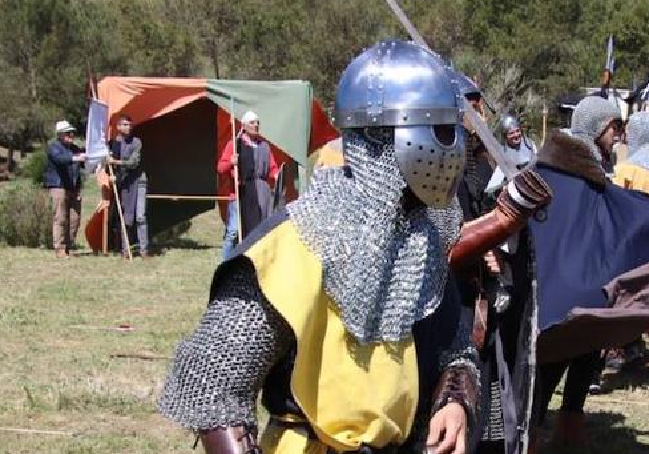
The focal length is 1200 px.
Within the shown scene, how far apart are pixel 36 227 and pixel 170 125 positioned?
2.91m

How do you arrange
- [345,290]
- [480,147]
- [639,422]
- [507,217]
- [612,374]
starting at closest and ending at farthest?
[345,290] < [507,217] < [480,147] < [639,422] < [612,374]

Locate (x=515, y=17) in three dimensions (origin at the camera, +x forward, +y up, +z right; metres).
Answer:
(31.81, 5.47, 5.04)

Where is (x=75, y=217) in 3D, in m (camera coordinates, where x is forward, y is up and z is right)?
(15.44, 0.09, -3.09)

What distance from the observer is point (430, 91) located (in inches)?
98.0

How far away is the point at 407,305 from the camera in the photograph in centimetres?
245

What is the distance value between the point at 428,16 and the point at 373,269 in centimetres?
2838

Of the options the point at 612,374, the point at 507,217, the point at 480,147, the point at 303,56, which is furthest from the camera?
the point at 303,56

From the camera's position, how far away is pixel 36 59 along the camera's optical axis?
34331mm

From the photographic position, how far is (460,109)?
2631mm

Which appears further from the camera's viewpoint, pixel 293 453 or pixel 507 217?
pixel 507 217

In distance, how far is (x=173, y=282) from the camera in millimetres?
12671

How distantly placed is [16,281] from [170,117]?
5916 millimetres

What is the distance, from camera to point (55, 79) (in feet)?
112

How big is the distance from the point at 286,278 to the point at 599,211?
3.53 metres

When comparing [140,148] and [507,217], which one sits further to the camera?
[140,148]

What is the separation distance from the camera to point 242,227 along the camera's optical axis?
1448cm

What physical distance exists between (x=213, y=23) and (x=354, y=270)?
117 ft

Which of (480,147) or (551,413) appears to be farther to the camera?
(551,413)

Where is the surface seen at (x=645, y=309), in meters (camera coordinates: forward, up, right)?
(5.39, -0.37, 1.48)

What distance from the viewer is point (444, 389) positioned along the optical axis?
2618 mm

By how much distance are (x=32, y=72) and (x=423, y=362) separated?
108 feet

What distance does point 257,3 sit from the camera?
37046 mm
